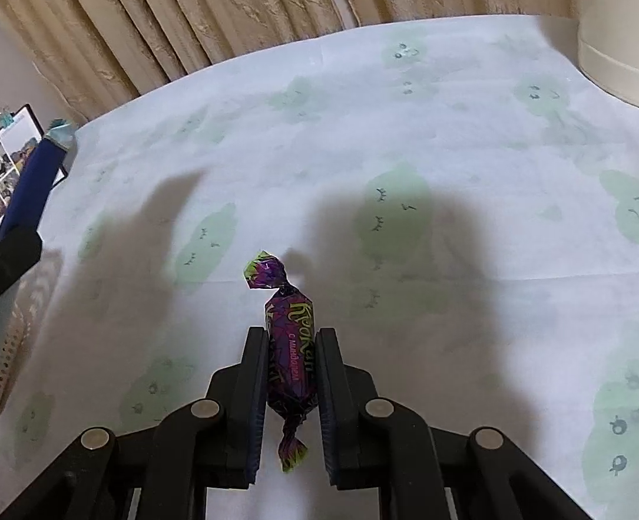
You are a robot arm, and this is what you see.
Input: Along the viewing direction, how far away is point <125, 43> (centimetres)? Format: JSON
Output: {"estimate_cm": 77}
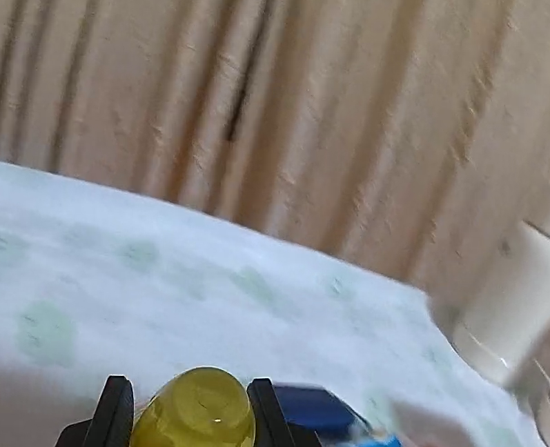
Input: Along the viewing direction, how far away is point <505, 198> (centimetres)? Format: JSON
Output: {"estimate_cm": 103}
